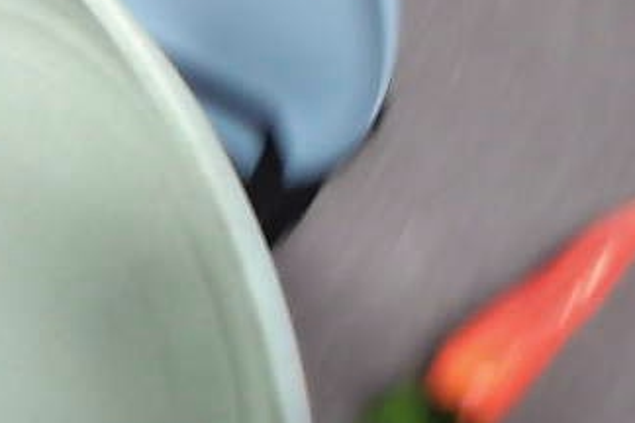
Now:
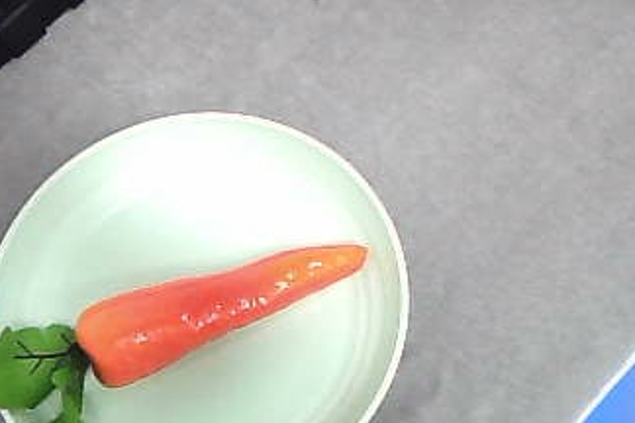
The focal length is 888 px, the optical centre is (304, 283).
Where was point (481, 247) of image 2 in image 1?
out of view
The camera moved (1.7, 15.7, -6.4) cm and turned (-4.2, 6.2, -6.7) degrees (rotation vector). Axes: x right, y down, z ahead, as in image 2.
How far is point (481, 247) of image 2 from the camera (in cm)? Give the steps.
Same point in image 1: out of view, so can't triangulate
Depth ≈ 44.4 cm
